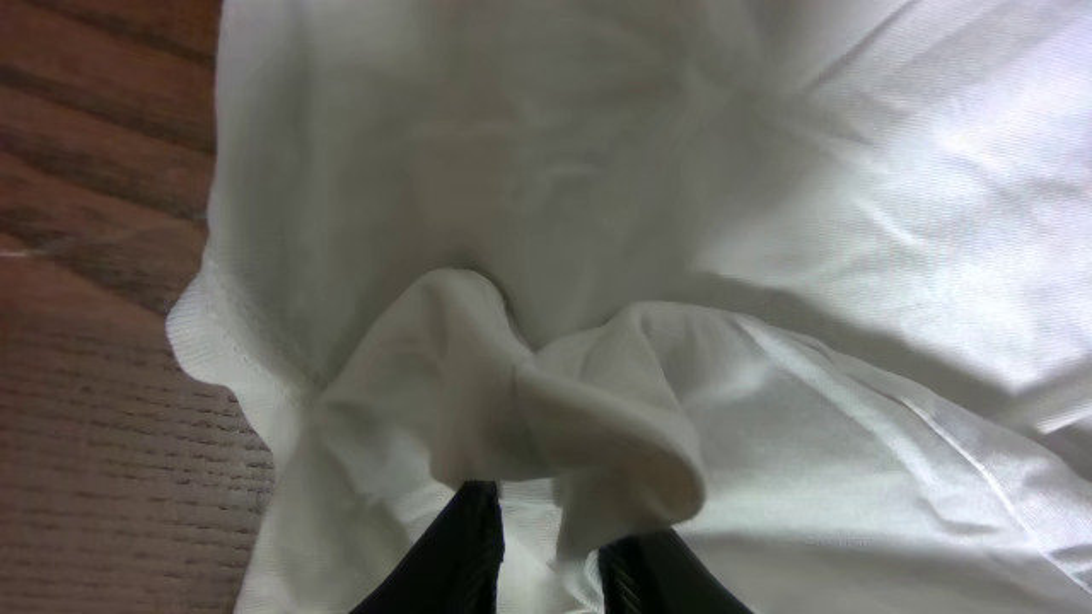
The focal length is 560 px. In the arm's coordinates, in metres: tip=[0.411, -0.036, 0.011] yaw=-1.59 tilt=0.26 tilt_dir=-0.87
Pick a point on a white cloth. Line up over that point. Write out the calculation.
White cloth: at (688, 162)
Going straight down, the gripper lands at: (539, 482)
Offset right in the image ~ 0.031 m
Offset up in the image ~ 0.057 m
Image right, in the arm's axes = (cos(yaw), sin(yaw)) = (cos(-1.59), sin(-1.59)) = (-0.019, -1.000)
Image up, in the arm's axes = (-sin(yaw), cos(yaw)) = (1.000, -0.019)
Move = offset right * image right + offset up * image up = 0.031 * (-0.019, -1.000) + 0.057 * (1.000, -0.019) = (0.056, -0.032) m
Goal = tip + move = (0.411, -0.036) + (0.056, -0.032) = (0.467, -0.068) m
Length of the move = sqrt(0.056**2 + (-0.032)**2) = 0.064 m
Lined up before the move (within 0.02 m)? 0.064 >= 0.02, so no
